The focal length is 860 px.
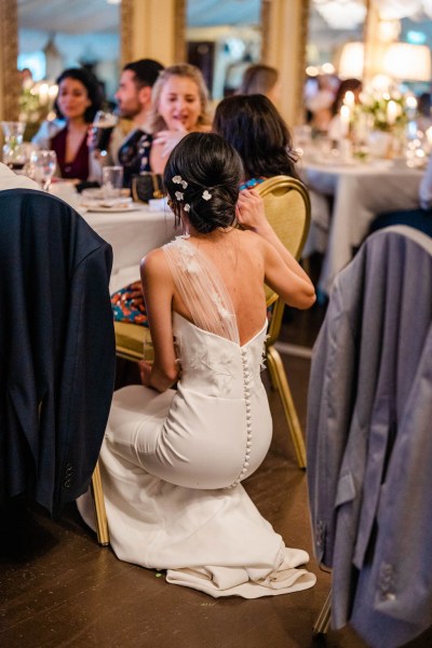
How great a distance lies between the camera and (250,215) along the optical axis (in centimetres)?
237

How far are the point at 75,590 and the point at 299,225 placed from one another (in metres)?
1.29

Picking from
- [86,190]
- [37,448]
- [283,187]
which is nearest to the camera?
[37,448]

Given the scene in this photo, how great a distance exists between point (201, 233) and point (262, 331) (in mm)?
310

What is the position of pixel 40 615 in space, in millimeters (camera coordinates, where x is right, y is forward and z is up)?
(-410, 1999, -680)

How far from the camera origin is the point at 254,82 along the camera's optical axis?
518 centimetres

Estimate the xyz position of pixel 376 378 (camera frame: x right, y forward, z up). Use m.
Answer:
(0.29, 1.53, -0.10)

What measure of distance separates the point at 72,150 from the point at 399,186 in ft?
6.64

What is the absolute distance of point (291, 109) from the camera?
708 centimetres

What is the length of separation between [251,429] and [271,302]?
585 millimetres

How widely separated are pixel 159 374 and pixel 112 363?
20 cm

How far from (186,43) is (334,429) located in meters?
4.77

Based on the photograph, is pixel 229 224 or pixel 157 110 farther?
pixel 157 110

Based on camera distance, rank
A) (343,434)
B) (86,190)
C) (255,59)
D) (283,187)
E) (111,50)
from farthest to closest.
1. (255,59)
2. (111,50)
3. (86,190)
4. (283,187)
5. (343,434)

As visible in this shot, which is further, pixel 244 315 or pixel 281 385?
pixel 281 385

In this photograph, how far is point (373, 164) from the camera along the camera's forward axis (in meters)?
5.50

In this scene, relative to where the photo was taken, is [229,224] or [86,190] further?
[86,190]

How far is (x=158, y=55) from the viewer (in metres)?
5.66

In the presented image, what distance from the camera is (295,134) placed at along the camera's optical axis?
19.7 ft

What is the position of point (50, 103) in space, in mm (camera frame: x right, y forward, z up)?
(-967, 4992, 1289)

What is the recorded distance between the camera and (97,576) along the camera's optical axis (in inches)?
85.6

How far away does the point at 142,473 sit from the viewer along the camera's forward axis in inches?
92.8

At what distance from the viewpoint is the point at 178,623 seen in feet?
6.52
